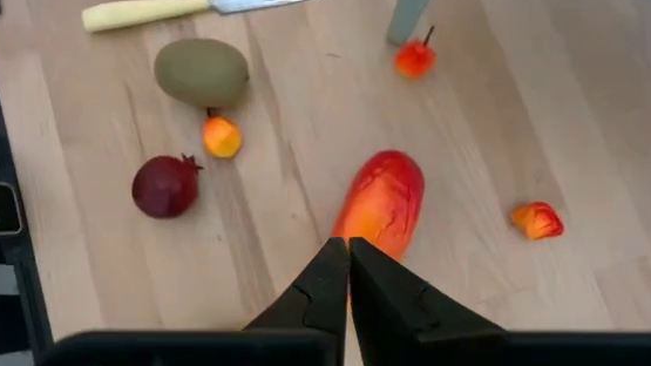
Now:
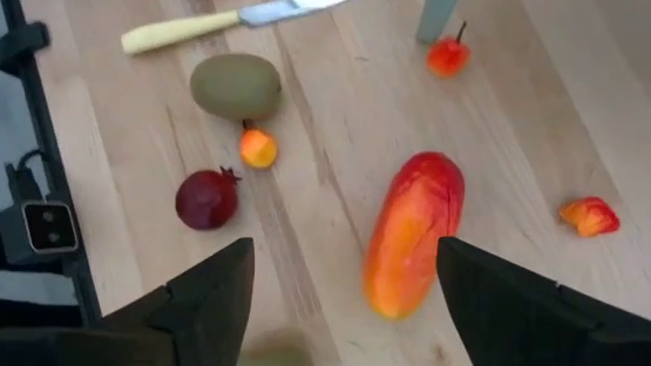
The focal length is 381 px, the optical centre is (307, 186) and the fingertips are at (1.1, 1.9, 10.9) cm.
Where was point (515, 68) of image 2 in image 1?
[477, 74]
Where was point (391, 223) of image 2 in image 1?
[351, 218]
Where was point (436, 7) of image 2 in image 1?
[407, 9]
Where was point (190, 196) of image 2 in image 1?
[148, 182]
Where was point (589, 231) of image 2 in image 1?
[536, 234]
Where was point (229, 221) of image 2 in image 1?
[188, 210]
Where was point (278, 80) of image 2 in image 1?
[246, 69]
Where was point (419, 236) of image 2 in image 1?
[378, 232]
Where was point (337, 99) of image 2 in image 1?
[304, 93]
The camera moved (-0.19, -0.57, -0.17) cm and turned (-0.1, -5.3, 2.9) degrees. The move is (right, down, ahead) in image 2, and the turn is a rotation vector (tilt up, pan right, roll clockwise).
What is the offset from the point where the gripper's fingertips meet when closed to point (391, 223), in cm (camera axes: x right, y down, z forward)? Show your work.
Match in image 1: (351, 218)
Lens distortion: small
Corrected for the turn = (351, 218) rotated by (0.1, 5.3, -2.9) degrees = (389, 215)
Parallax in y = 215 - 223 = -8 px, too small to triangulate
Estimated depth ≈ 24.6 cm
Right of the camera = (x - centre x) * depth / focal length = (391 - 307) * 24.6 / 381 = 5.4 cm
Down from the camera = (y - centre y) * depth / focal length = (223 - 186) * 24.6 / 381 = 2.4 cm
From the fingertips = (right, down, depth) - fingertips = (5.4, 2.4, 24.6) - (1.1, 1.9, 10.9) = (4.3, 0.5, 13.7) cm
If I closed now, would that point be between the fingertips? no
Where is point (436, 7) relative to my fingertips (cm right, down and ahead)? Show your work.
Match in image 1: (407, 9)
Lens distortion: small, but the shift is too small to rely on once the turn is undone
Estimated depth ≈ 25.1 cm
Right of the camera = (x - centre x) * depth / focal length = (436 - 307) * 25.1 / 381 = 8.5 cm
Down from the camera = (y - centre y) * depth / focal length = (7 - 186) * 25.1 / 381 = -11.8 cm
From the fingertips = (right, down, depth) - fingertips = (8.5, -11.8, 25.1) - (1.1, 1.9, 10.9) = (7.4, -13.7, 14.2) cm
If I closed now, would that point be between the fingertips? no
